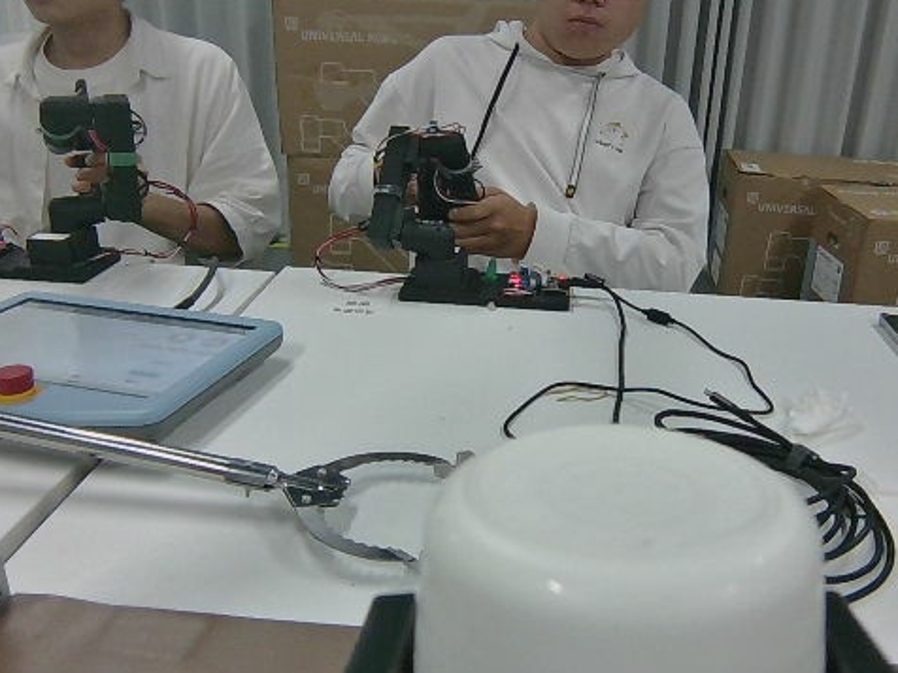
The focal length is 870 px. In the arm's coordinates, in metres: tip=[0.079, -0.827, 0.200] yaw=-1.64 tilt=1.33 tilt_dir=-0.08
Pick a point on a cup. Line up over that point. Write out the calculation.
Cup: at (623, 609)
Going straight down, the gripper lands at: (605, 641)
Offset right in the image ≈ -0.005 m (measured parallel to the ground, though from here the point appears right of the landing spot)
Offset up in the image ≈ -0.046 m (measured parallel to the ground, though from here the point appears above the landing spot)
Image right, in the arm's axes = (cos(yaw), sin(yaw)) = (cos(-1.64), sin(-1.64)) = (-0.069, -0.998)
Image up, in the arm's axes = (-sin(yaw), cos(yaw)) = (0.998, -0.069)
Move = offset right × image right + offset up × image up = -0.005 × (-0.069, -0.998) + (-0.046) × (0.998, -0.069) = (-0.046, 0.008) m
New position = tip + move = (0.079, -0.827) + (-0.046, 0.008) = (0.033, -0.819) m
Distance to move = √((-0.046)² + 0.008²) = 0.047 m
Lined up already (within 0.02 m)? 0.047 ≥ 0.02, so no
